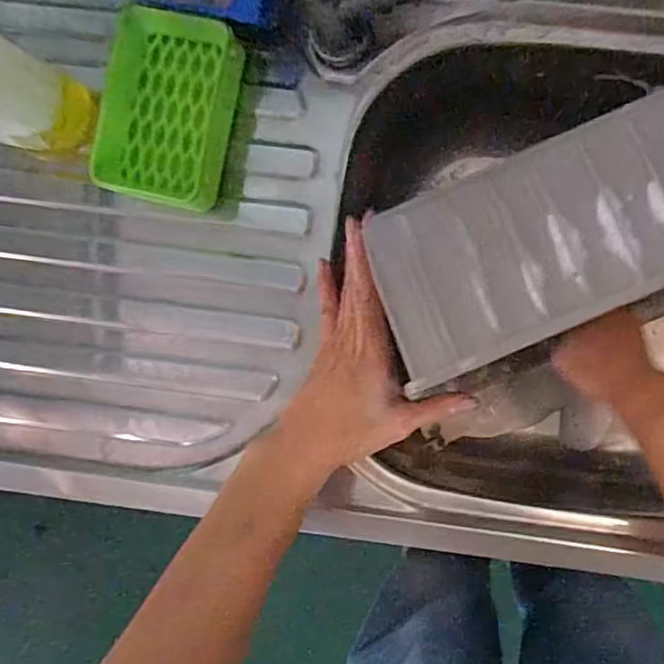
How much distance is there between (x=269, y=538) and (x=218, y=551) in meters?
0.027

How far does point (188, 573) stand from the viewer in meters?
0.329

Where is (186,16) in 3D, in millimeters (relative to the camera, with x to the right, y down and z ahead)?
(-86, -203, 446)

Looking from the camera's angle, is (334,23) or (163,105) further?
(163,105)

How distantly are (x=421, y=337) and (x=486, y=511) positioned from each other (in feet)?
0.553

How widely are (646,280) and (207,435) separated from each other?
0.319 meters

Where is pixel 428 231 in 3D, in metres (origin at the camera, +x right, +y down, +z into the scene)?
(0.059, -0.056, 0.342)

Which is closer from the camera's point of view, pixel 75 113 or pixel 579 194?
pixel 579 194

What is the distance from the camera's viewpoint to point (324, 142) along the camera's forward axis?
1.451ft

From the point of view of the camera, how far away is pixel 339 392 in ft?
1.196

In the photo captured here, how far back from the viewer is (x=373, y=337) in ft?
1.193

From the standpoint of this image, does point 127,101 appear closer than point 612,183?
No

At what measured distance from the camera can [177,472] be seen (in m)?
0.468

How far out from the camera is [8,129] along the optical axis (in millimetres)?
449

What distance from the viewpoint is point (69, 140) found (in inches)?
19.03

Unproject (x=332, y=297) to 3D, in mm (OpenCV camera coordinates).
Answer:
(6, -20, 412)

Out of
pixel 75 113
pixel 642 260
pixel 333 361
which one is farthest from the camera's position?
pixel 75 113

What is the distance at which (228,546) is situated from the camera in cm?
33.3

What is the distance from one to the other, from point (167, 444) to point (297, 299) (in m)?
0.144

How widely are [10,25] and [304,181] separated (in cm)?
24.0

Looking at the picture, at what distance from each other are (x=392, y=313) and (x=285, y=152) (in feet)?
0.577

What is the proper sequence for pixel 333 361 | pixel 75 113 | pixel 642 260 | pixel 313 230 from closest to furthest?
pixel 642 260
pixel 333 361
pixel 313 230
pixel 75 113

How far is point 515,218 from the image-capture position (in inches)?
12.94
